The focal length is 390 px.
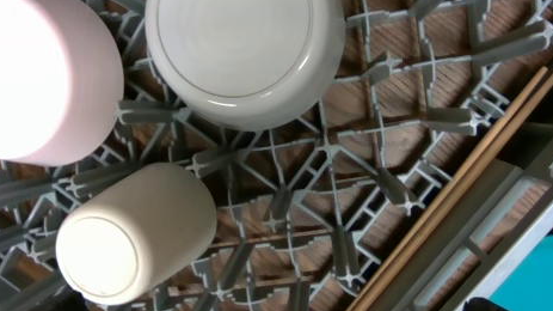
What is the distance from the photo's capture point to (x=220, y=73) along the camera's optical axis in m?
0.21

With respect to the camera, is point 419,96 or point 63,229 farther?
point 419,96

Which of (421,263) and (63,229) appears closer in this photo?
(63,229)

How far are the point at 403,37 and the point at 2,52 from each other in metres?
0.25

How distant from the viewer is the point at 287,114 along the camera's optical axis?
23.4 centimetres

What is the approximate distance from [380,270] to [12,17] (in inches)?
11.16

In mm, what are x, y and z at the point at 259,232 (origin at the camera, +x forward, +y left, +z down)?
(306, 13, 61)

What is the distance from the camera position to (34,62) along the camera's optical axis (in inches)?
8.60

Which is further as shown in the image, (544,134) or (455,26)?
(455,26)

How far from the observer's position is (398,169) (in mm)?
291

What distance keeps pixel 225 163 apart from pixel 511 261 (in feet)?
0.59

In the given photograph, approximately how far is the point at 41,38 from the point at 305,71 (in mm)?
147

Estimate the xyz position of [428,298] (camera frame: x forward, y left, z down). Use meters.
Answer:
(0.237, -0.095, 0.089)

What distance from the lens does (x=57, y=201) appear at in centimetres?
31.2

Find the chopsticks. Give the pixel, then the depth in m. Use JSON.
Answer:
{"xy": [454, 193], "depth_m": 0.273}

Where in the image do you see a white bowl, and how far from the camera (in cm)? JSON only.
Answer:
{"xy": [245, 37], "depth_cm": 20.4}

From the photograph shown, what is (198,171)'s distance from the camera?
0.22 m

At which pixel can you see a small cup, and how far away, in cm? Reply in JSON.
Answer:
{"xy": [135, 247], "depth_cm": 19.6}

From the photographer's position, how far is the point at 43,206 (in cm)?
31.6

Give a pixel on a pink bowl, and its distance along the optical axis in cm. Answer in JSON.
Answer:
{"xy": [18, 73], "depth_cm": 21.9}

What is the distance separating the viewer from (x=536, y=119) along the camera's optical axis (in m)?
0.26
